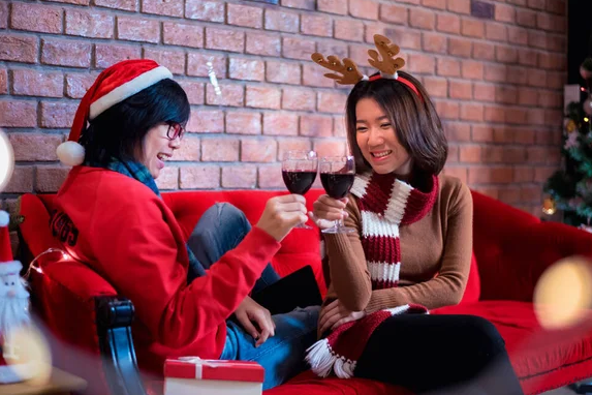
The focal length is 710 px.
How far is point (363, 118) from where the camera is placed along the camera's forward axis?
6.75 ft

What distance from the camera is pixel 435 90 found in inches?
129

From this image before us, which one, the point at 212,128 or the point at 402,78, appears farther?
the point at 212,128

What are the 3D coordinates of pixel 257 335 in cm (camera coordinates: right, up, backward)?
(-10, -35, -179)

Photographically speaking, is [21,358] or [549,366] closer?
[21,358]

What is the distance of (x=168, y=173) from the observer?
2.44m

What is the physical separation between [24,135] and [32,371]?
0.92 m

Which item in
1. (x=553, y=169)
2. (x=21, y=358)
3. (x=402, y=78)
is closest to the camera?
(x=21, y=358)

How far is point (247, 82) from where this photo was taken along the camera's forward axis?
2.62 m

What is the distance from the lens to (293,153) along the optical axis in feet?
5.37

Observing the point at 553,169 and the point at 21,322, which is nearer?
the point at 21,322

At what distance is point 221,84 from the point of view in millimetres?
2544

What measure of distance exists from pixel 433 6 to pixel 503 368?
80.6 inches

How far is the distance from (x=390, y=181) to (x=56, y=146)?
1.01 meters

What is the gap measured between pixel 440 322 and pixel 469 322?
7 centimetres

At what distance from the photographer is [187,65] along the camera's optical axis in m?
2.45

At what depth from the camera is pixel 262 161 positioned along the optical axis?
8.84 ft

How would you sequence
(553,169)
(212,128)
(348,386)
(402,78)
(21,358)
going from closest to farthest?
(21,358) < (348,386) < (402,78) < (212,128) < (553,169)

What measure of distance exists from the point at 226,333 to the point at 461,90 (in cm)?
214

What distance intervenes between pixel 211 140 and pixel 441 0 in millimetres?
1450

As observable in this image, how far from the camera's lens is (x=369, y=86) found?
2.07 metres

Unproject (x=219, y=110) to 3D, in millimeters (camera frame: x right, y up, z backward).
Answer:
(-275, 314, -2550)

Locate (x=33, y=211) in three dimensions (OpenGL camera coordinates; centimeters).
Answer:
(-70, -4, -188)
